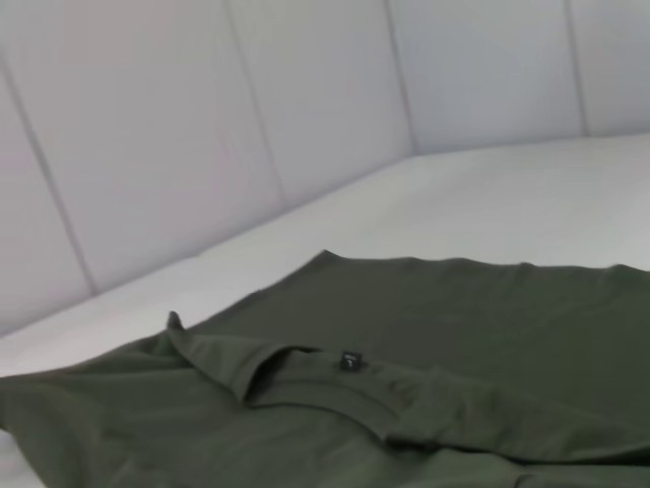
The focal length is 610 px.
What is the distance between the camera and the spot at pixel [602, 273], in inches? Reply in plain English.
The spot at pixel [602, 273] has a depth from the camera of 20.8 inches.
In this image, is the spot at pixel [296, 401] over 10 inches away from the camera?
yes
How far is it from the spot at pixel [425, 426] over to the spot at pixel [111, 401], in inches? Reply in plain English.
The straight-line distance between the spot at pixel [425, 426] and the spot at pixel [111, 401] is 10.7 inches.
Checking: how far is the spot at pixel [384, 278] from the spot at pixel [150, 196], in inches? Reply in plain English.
distance from the spot at pixel [384, 278] to the spot at pixel [150, 196] is roughly 18.4 inches
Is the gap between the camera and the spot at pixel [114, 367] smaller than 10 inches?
no
